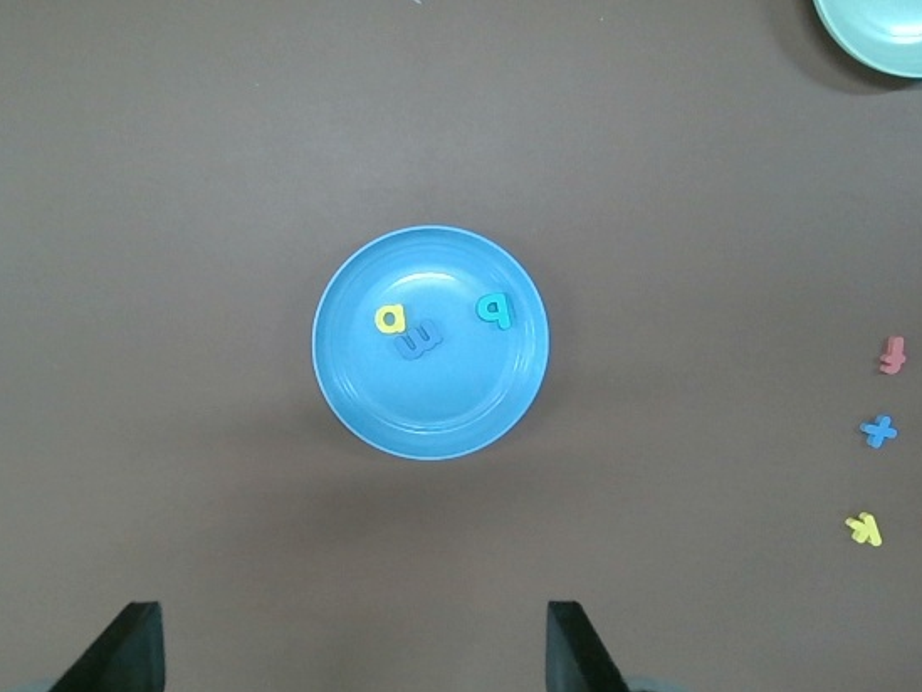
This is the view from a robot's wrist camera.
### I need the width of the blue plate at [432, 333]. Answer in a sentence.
It measures about 19.7 cm.

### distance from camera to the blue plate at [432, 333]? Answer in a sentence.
Its depth is about 56.1 cm.

